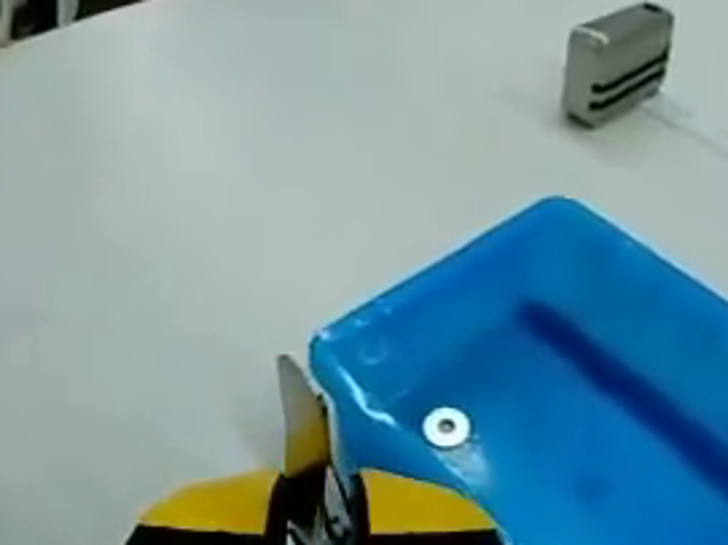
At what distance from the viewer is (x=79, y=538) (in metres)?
0.164

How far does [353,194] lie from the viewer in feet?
1.000

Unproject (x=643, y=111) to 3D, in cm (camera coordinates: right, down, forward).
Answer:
(21.0, -11.2, 37.4)

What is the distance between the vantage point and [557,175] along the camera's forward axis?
1.032ft

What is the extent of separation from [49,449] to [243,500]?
5.64 inches

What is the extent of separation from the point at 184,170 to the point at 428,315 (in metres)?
0.201

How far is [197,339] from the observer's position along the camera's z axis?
9.15 inches

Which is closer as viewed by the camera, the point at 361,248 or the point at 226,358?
the point at 226,358

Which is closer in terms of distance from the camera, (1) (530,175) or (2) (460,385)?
(2) (460,385)

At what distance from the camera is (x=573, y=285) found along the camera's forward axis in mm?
217

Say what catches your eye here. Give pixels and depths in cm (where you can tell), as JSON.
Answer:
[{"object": "tweezers", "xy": [302, 441]}, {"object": "container", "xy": [710, 503], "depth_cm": 16.7}]

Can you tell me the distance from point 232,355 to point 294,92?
0.782 ft

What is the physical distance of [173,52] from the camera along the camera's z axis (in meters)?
0.471

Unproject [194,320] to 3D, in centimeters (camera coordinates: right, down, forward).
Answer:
(-7.3, 2.2, 24.0)

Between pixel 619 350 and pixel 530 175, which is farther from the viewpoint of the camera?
pixel 530 175

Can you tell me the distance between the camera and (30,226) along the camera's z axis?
0.286m

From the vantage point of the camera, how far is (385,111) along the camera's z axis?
373mm

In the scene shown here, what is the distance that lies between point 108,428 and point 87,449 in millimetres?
13
